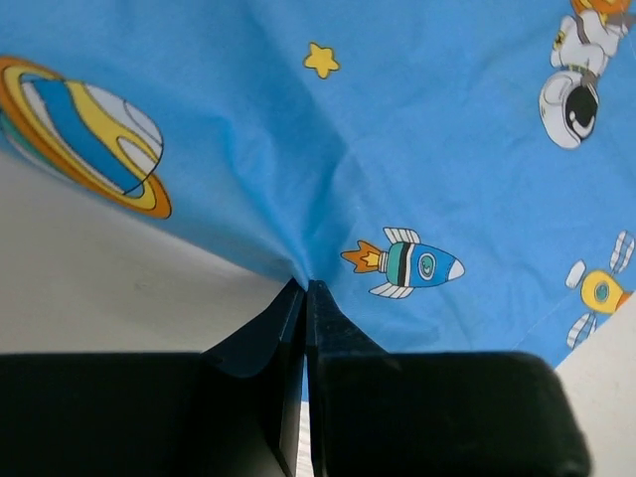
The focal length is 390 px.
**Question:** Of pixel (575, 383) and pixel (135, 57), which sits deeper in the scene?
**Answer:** pixel (575, 383)

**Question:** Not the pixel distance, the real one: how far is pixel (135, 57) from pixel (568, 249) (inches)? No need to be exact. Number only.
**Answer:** 8

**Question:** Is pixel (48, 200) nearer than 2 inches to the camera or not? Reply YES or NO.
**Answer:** NO

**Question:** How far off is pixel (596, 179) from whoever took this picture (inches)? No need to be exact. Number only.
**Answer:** 7

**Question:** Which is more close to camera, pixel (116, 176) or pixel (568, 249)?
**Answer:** pixel (116, 176)

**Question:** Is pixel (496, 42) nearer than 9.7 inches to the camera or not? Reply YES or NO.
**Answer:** YES

